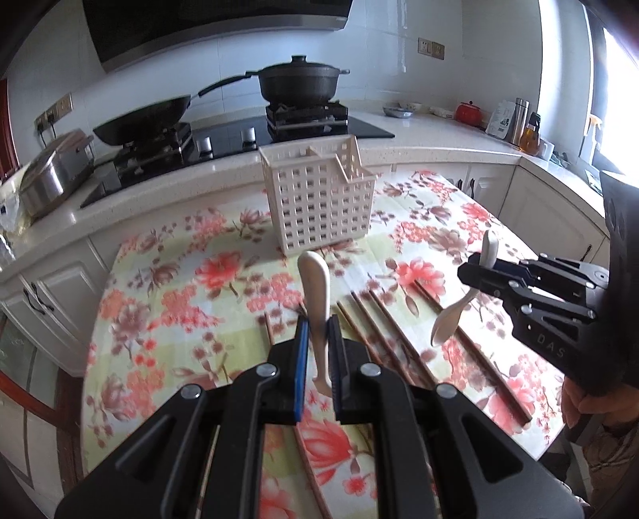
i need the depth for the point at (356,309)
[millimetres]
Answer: 295 mm.
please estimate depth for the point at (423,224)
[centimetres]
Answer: 42.5 cm.
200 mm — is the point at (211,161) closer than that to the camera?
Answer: No.
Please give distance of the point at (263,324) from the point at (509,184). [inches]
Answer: 39.3 in.
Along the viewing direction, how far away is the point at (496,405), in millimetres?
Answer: 186 mm.
